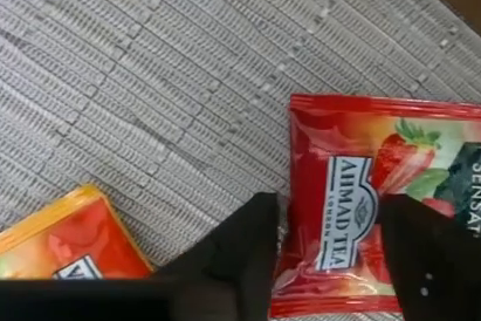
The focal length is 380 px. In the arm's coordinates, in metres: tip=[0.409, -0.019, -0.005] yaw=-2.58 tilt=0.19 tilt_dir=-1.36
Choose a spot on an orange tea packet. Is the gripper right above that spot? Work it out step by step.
Orange tea packet: pixel (39, 246)
Going straight down, the gripper lands at: (328, 202)
Offset right in the image: about -0.078 m
Offset up in the image: about -0.009 m
Image right, in the arm's axes = (cos(yaw), sin(yaw)) = (cos(-2.58), sin(-2.58)) = (-0.846, -0.533)
Image up, in the arm's axes = (-sin(yaw), cos(yaw)) = (0.533, -0.846)
Move = offset right * image right + offset up * image up = -0.078 * (-0.846, -0.533) + (-0.009) * (0.533, -0.846) = (0.061, 0.049) m
New position = tip + move = (0.409, -0.019) + (0.061, 0.049) = (0.470, 0.030) m
Length of the move = sqrt(0.061^2 + 0.049^2) = 0.078 m
Lined up (within 0.02 m)? 0.078 >= 0.02, so no
